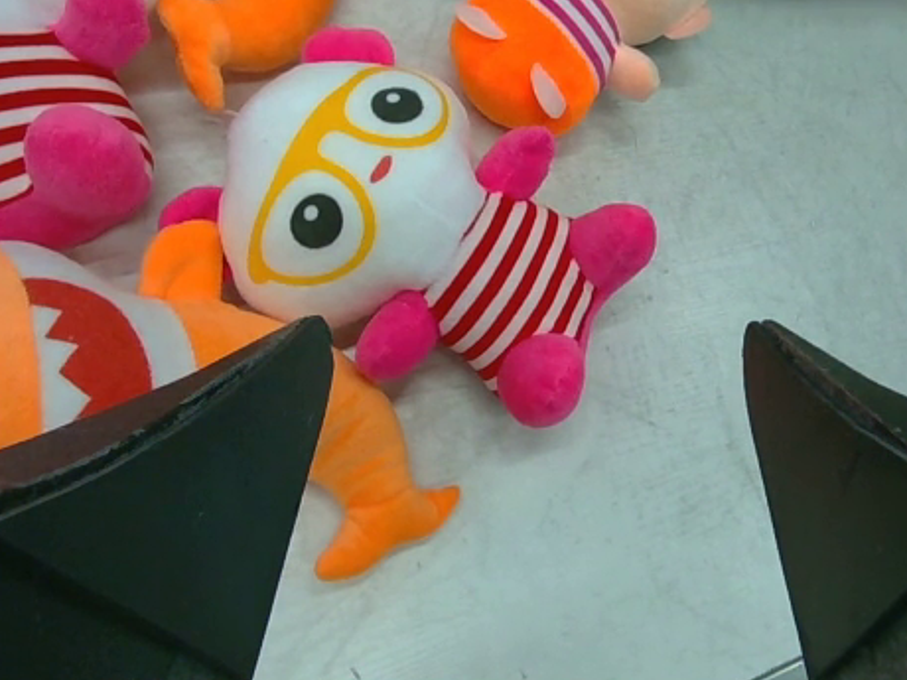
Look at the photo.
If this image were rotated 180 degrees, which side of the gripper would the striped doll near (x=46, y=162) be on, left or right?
Right.
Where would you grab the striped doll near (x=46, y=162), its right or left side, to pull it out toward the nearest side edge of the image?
Left.
